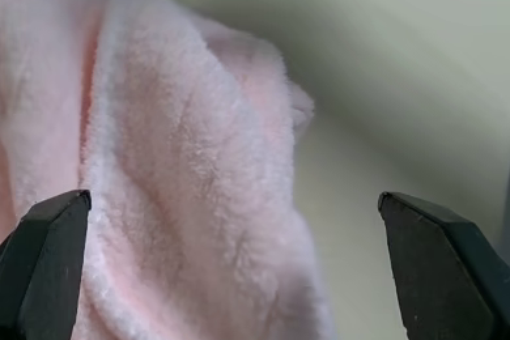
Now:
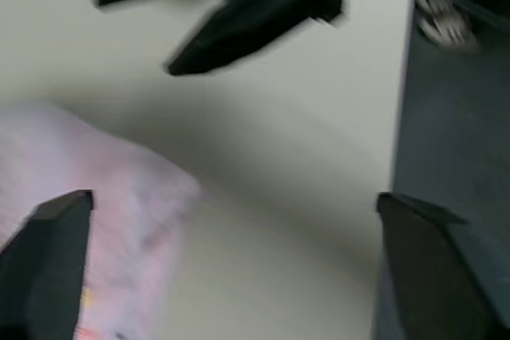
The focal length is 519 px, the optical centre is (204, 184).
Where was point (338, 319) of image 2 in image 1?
hidden
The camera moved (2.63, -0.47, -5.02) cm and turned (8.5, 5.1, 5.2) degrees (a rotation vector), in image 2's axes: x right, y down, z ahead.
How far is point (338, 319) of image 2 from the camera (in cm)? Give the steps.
Match in image 1: hidden, so can't triangulate
Estimated depth ≈ 27.4 cm
